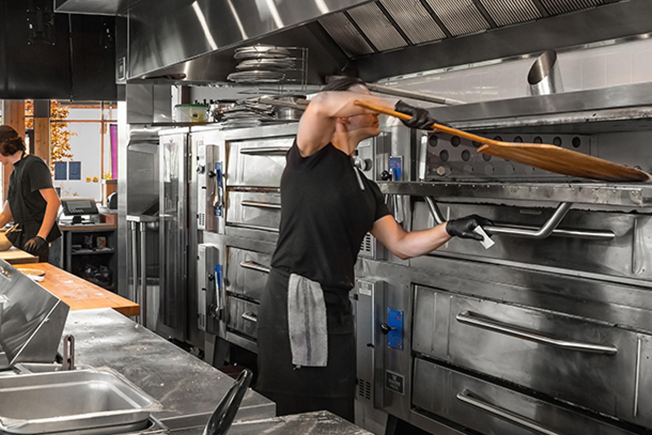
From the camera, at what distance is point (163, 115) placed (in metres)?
6.98

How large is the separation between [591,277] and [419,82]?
193cm

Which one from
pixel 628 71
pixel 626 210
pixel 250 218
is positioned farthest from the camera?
pixel 250 218

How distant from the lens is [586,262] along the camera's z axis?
9.26 ft

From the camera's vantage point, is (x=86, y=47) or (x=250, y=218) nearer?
(x=250, y=218)

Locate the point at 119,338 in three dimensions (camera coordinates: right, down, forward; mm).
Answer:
(-653, 382, 2538)

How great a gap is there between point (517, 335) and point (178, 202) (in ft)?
12.4

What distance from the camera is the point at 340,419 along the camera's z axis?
5.76ft

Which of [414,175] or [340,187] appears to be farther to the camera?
[414,175]

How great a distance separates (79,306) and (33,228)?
3.12 metres

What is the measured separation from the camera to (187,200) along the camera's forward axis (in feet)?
19.9

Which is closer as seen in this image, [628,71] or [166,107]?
[628,71]

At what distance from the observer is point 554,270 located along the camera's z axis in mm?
2881

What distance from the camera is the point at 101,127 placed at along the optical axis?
53.3ft

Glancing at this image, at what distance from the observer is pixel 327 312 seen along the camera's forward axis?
9.89 feet

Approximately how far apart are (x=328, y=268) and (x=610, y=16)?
1545mm

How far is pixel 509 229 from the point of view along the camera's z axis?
2917 mm

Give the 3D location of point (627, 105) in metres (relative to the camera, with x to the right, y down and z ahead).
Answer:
(0.94, -0.35, 2.57)

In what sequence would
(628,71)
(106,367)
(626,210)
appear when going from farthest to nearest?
(628,71), (626,210), (106,367)

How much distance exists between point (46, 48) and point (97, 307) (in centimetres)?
504

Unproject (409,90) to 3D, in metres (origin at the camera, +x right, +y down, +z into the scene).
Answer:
(0.46, -0.70, 4.45)

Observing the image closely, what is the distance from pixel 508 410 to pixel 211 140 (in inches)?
127

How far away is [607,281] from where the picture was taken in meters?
2.70
